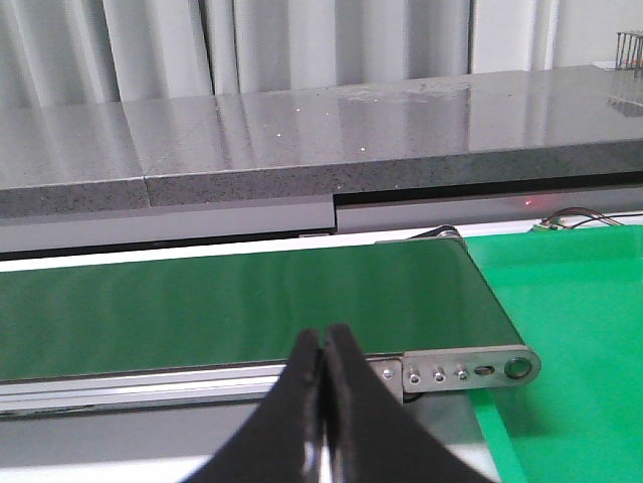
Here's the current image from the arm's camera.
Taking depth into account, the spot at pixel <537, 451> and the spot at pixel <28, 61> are 1.28 meters apart.
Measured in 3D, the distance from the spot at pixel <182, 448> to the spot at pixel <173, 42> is 1.02 meters.
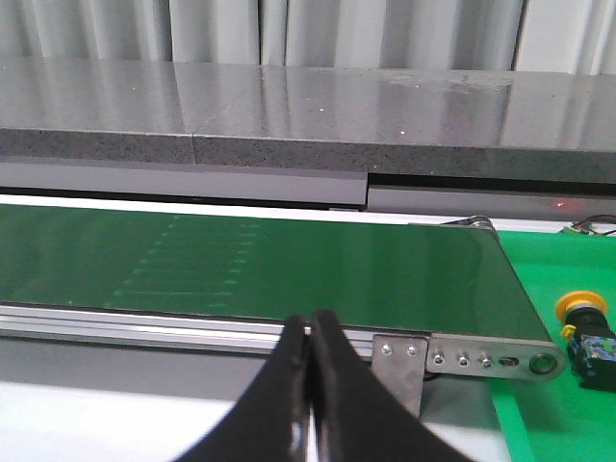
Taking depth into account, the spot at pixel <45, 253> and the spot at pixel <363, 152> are 0.36 meters apart.
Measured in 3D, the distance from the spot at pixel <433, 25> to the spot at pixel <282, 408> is 1.20 meters.
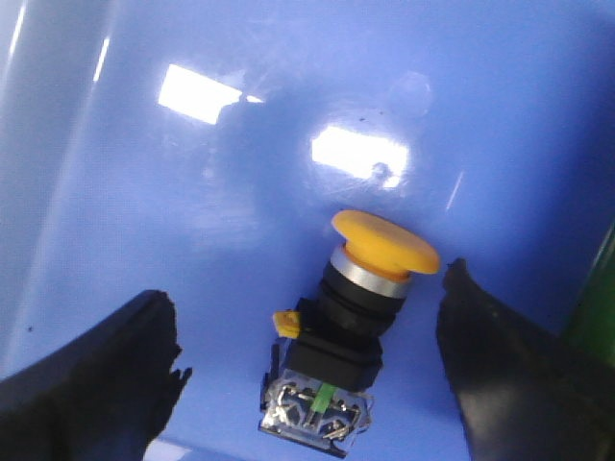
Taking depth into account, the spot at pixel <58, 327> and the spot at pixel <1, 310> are 0.02 meters apart.
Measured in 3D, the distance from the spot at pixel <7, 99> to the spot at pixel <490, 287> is 0.17 meters.
